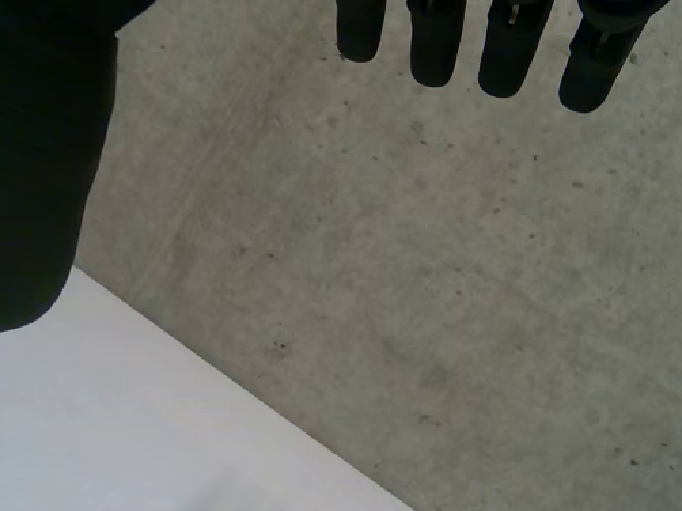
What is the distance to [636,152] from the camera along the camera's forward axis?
24.51 inches

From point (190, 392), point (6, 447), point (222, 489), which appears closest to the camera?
point (6, 447)

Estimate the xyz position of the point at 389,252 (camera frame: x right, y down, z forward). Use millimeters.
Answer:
(60, -4, 671)

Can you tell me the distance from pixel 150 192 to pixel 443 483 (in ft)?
1.772

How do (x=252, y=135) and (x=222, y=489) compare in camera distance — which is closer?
(x=222, y=489)

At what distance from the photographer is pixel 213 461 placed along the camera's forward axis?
511mm

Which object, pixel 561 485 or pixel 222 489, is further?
pixel 561 485

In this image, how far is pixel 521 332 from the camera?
0.649 metres

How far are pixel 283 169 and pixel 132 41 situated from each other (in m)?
0.269

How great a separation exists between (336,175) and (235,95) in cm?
16.8

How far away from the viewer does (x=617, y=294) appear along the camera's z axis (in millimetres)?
631

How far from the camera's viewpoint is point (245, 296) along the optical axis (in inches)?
27.66

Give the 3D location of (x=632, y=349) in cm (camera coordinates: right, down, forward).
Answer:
(34.5, 11.2, 63.0)

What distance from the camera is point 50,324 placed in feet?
1.835

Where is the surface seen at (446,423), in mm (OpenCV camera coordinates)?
(132, 211, 667)

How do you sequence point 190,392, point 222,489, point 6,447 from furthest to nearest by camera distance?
1. point 190,392
2. point 222,489
3. point 6,447

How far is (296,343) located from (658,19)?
56.9cm

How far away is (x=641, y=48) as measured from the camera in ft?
2.028

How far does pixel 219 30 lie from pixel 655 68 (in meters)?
0.526

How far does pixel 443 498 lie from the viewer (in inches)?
26.38

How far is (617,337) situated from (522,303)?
11.6cm

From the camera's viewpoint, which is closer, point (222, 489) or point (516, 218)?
point (222, 489)

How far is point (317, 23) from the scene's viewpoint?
0.676 meters
